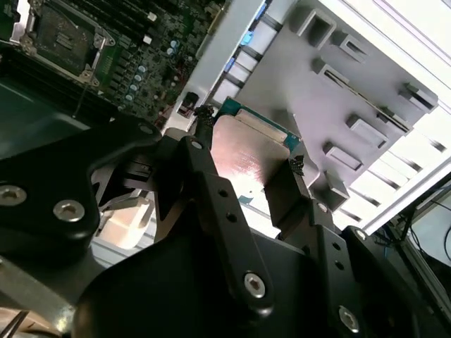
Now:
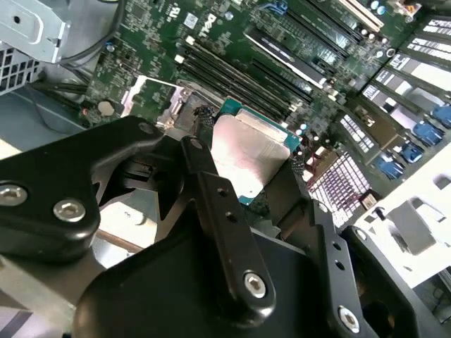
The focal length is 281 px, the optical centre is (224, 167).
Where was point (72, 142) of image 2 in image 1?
on the gripper
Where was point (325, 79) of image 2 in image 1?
out of view
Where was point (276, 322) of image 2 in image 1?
on the gripper
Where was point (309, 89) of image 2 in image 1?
out of view
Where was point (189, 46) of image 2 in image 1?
out of view
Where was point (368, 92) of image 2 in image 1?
out of view
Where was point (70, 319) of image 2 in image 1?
on the gripper
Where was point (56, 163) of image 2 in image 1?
on the gripper
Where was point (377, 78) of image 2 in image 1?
out of view
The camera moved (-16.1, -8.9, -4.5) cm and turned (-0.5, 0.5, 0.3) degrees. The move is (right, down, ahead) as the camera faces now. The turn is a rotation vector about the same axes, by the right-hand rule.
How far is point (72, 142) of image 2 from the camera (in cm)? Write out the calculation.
Same point in image 1: it moves with the camera, so can't triangulate
Depth by eye ≈ 8.2 cm
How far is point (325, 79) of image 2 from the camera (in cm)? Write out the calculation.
Same point in image 1: out of view, so can't triangulate
Depth by eye ≈ 26.9 cm
